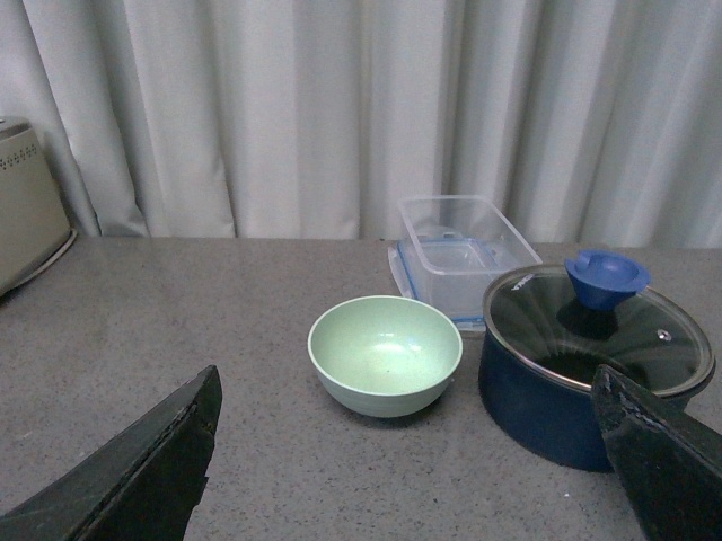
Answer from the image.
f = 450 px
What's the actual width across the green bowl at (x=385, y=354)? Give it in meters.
0.130

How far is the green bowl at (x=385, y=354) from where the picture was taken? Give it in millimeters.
455

